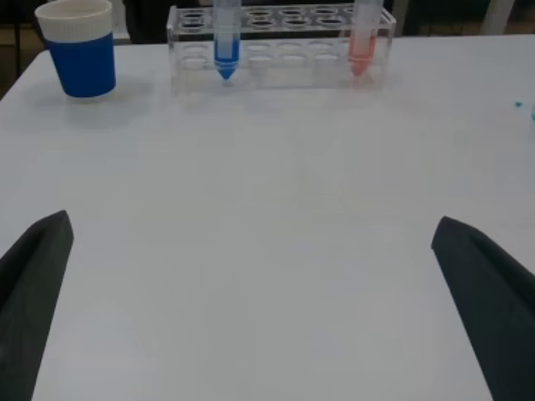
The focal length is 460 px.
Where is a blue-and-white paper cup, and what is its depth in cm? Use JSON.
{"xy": [75, 19], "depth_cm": 43.8}
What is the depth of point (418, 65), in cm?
56.0
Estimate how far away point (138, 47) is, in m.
0.622
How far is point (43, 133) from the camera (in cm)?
45.9
